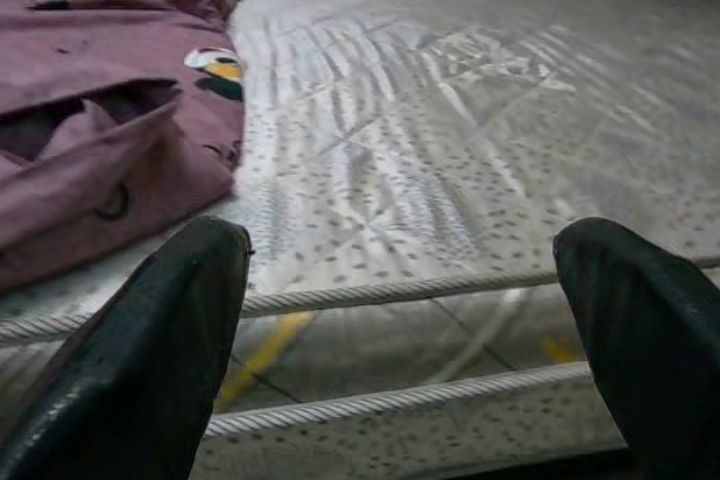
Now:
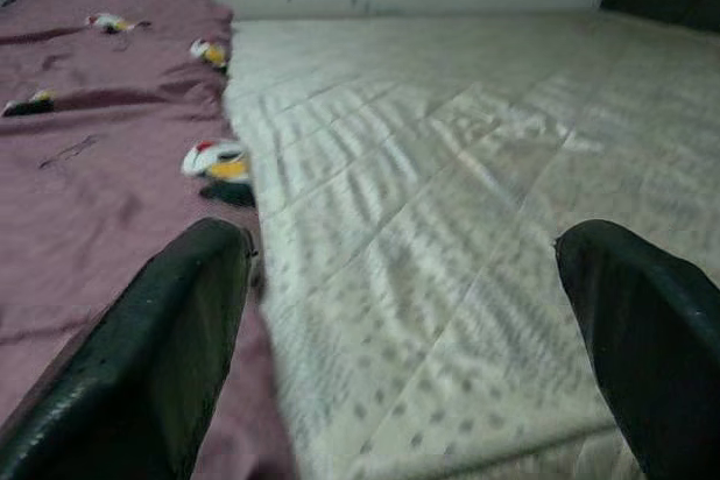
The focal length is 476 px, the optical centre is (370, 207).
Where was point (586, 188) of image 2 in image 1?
[547, 120]
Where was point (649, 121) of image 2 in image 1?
[631, 71]
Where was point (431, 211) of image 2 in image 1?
[399, 125]
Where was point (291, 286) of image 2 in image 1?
[264, 169]
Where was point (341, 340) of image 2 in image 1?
[296, 210]
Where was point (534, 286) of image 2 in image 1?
[471, 187]
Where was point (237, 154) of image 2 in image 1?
[233, 61]
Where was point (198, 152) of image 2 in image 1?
[199, 53]
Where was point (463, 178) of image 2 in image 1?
[435, 102]
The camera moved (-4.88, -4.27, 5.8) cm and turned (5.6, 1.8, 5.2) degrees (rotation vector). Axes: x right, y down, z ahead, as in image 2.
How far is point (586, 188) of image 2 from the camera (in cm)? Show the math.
Same point in image 1: (547, 120)
Lens distortion: small
Corrected for the turn = (547, 120) rotated by (-5.6, -1.8, -5.2) degrees = (522, 153)
Parallax in x = 522 - 586 = -64 px
Pixels from centre = 522 - 370 = 152 px
Depth = (focal length · move right - pixels from centre · move ahead) / parallax = (476 · (-4.88) - 152 · 5.8) / (-64) = (-2322.88 - 881.6) / (-64) = -3204.48 / (-64) = 50.1 cm
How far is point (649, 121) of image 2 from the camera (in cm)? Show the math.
Same point in image 1: (631, 71)
Lens distortion: small
Corrected for the turn = (631, 71) rotated by (-5.6, -1.8, -5.2) degrees = (595, 100)
Parallax in x = 595 - 649 = -54 px
Pixels from centre = 595 - 370 = 225 px
Depth = (focal length · move right - pixels from centre · move ahead) / parallax = (476 · (-4.88) - 225 · 5.8) / (-54) = (-2322.88 - 1305) / (-54) = -3627.88 / (-54) = 67.2 cm
